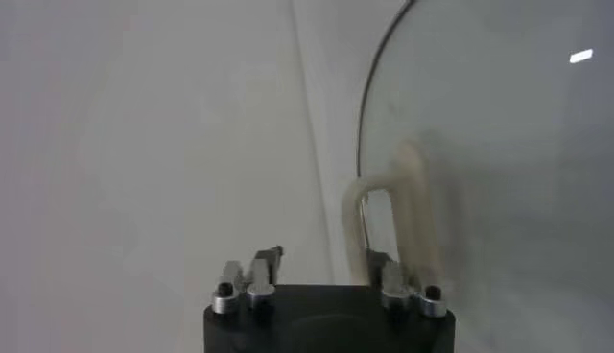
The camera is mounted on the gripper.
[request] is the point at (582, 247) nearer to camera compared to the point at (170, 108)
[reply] yes
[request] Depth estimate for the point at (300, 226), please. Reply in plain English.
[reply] In this image, the depth of the point at (300, 226) is roughly 48.5 cm.
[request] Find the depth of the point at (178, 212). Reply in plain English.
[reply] The point at (178, 212) sits 46.0 cm from the camera.
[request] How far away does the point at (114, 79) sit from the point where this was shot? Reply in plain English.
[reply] Relative to the camera, the point at (114, 79) sits at a depth of 44.9 cm.
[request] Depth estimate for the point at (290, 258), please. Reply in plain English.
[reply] The point at (290, 258) lies at roughly 48.3 cm from the camera.
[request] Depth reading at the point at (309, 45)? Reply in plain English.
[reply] The distance from the camera to the point at (309, 45) comes out to 43.3 cm.
